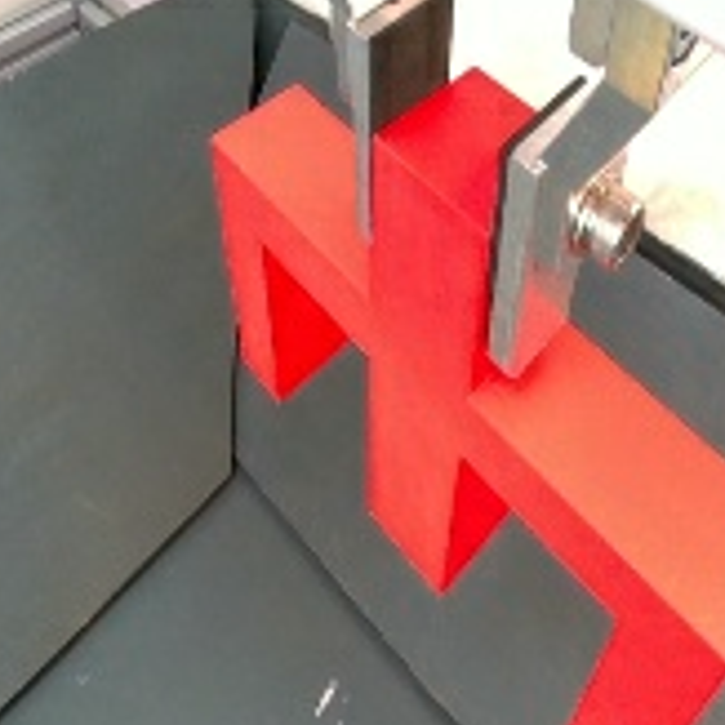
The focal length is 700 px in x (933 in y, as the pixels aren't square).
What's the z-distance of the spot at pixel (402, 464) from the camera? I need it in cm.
18.5 centimetres
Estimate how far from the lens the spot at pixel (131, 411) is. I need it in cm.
40.9 centimetres
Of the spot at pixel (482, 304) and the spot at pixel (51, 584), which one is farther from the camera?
The spot at pixel (51, 584)
